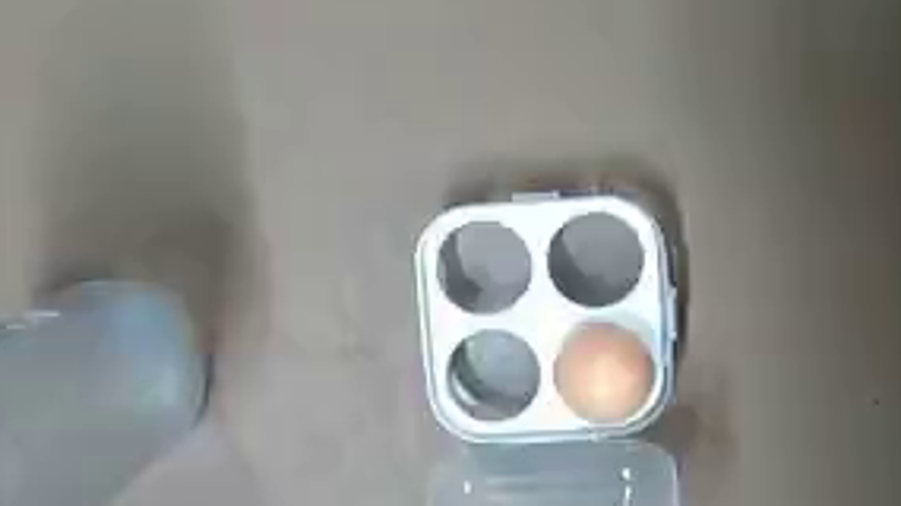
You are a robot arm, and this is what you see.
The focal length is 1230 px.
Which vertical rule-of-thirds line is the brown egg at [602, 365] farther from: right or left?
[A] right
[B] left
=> B
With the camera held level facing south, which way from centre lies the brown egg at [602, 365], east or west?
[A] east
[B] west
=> B
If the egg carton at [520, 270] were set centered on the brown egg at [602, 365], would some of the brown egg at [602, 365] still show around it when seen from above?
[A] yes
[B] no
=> B
